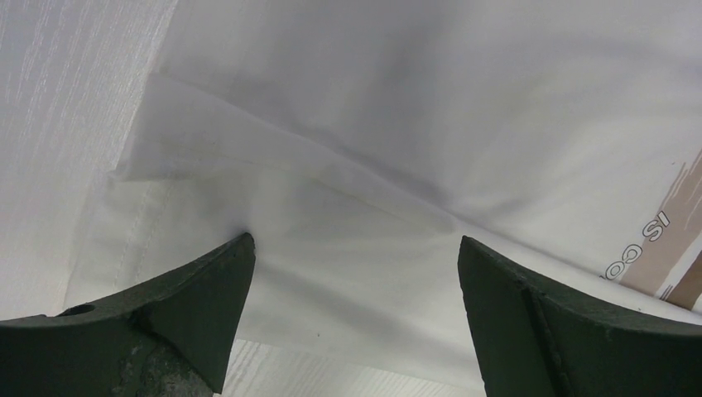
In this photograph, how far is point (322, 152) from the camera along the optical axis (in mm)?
138

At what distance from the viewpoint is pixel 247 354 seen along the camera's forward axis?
0.181m

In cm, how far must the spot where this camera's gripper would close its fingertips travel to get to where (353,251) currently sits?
1.4

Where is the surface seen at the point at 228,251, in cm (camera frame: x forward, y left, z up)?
(12.1, 4.4, -1.7)

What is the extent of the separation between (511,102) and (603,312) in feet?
0.305

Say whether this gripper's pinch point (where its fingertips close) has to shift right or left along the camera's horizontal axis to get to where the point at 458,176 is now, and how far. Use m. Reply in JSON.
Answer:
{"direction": "right", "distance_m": 0.045}

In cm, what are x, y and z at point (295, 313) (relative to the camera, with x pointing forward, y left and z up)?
(17.4, 3.0, -5.4)

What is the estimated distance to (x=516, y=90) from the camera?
0.464 feet

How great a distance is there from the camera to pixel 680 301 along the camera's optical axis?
23.1 centimetres

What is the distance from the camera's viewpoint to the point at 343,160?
0.141 m

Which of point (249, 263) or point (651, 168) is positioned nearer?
point (249, 263)

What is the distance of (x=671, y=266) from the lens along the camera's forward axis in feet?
0.693

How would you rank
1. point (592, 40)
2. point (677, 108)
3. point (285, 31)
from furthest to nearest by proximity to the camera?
point (677, 108) → point (592, 40) → point (285, 31)

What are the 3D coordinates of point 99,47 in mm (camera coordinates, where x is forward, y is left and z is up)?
(109, 80, 48)

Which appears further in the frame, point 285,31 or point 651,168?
point 651,168

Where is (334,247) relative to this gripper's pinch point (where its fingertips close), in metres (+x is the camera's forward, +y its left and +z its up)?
(0.011, 0.009, -0.003)

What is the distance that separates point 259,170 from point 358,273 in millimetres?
68

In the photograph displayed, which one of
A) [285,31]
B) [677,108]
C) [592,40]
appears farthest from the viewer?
[677,108]

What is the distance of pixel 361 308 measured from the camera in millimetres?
180

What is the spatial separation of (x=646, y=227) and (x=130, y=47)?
0.250 metres

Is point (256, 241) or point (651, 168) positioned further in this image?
point (651, 168)

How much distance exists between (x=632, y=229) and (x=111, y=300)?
23.2 cm

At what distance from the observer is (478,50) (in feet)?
0.430

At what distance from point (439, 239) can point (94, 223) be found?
14.3cm

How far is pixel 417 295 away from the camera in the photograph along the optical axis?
18.3 centimetres

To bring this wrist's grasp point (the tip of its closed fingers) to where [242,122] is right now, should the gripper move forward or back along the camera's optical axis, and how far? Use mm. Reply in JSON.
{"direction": "back", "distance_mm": 22}

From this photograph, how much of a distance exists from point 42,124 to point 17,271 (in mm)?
64
